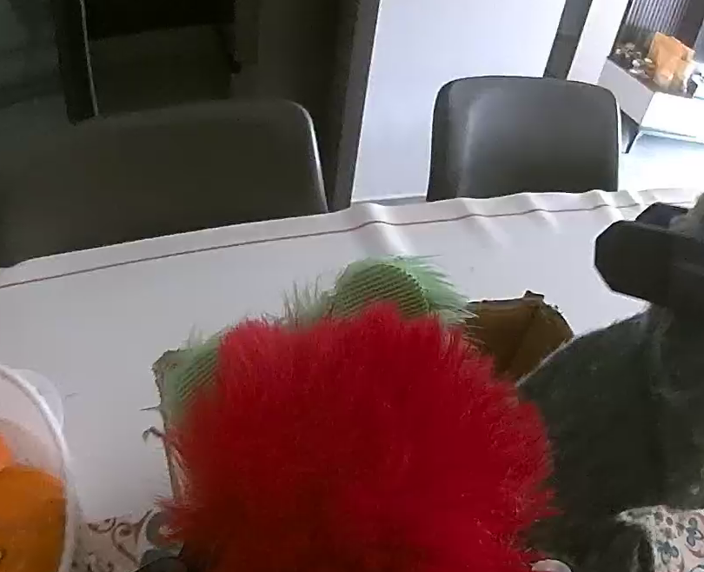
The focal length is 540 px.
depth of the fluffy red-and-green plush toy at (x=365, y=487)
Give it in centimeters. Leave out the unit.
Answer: 6.6
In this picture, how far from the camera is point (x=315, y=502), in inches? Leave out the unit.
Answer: 2.5
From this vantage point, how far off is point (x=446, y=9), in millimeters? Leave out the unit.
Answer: 1287
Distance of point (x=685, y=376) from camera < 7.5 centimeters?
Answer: no
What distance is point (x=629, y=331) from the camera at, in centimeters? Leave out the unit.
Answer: 12.6
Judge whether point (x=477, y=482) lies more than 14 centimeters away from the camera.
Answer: no
